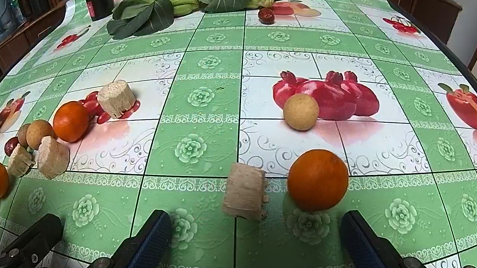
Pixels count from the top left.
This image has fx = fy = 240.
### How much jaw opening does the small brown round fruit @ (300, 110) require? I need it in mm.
Roughly 22 mm

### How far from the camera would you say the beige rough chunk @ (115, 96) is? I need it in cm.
Roughly 15.4 cm

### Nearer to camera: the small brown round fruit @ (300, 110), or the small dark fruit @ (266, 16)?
The small brown round fruit

